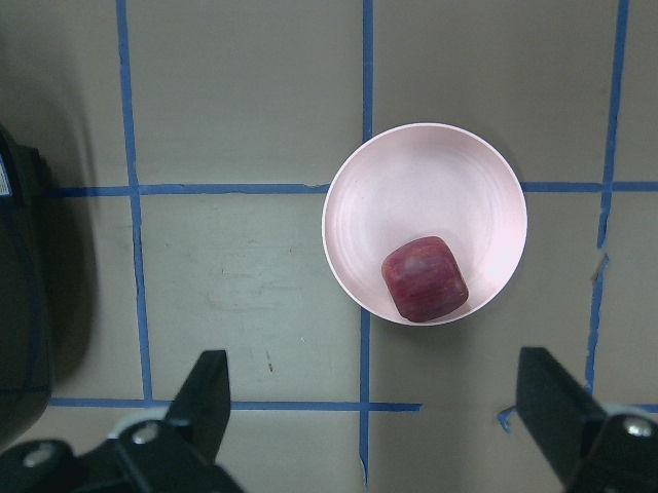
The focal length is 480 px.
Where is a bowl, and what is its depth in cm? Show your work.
Position in the image: (422, 180)
Edge pixels: (322, 224), (526, 224)
Size in the image = 526 − 322 = 204 px
Physical size ≈ 19.8 cm
Depth = focal length × physical size / size in the image = 480 × 19.8 / 204 = 46.6 cm
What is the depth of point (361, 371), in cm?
52.2
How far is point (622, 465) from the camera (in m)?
0.08
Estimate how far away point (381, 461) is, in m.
0.54
